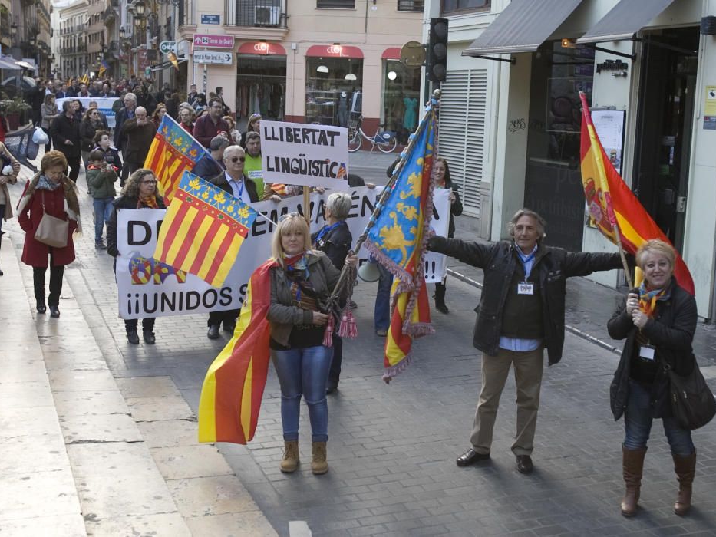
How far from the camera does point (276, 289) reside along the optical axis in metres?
6.29

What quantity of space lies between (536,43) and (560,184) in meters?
2.52

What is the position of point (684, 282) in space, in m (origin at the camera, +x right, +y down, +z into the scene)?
(1.95, 0.08, 5.96)

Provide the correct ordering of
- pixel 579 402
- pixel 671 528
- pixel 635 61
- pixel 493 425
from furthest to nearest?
pixel 635 61 > pixel 579 402 > pixel 493 425 > pixel 671 528

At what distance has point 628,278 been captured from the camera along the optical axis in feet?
19.2

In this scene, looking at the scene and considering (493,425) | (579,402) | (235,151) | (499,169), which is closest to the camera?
(493,425)

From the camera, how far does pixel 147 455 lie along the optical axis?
660 centimetres

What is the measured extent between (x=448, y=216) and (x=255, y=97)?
3066cm

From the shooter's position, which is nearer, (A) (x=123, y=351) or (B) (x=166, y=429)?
(B) (x=166, y=429)

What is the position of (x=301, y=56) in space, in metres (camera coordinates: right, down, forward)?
(-2.24, -8.47, 39.90)

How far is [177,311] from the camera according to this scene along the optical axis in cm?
987

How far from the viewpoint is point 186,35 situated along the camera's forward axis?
138 feet

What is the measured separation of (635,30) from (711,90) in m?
1.07

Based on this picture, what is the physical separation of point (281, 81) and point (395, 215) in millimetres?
34912

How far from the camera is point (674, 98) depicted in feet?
41.6

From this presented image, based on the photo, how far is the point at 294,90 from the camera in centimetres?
3990

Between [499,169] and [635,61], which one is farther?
[499,169]

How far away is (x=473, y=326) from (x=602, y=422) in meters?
3.41

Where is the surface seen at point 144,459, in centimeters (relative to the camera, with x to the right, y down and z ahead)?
(-139, 124, 652)

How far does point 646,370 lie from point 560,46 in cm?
1009

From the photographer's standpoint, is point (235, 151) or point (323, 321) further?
point (235, 151)

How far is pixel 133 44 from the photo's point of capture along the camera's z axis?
76.0m

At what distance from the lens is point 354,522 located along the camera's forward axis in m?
5.73
